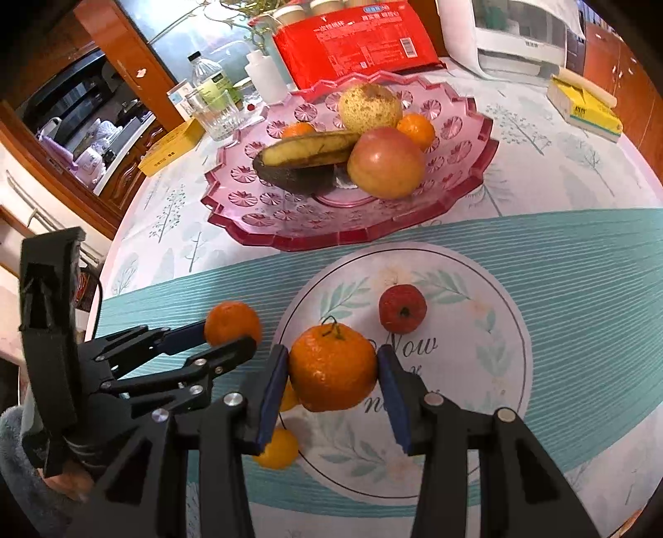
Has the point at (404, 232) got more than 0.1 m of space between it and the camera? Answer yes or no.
Yes.
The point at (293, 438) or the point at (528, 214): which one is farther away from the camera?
The point at (528, 214) is the more distant one.
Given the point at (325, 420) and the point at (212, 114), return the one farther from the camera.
That would be the point at (212, 114).
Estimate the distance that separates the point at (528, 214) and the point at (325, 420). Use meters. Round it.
Somewhere around 0.25 m.
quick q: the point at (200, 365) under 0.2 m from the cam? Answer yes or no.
Yes.
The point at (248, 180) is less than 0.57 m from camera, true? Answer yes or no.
Yes.
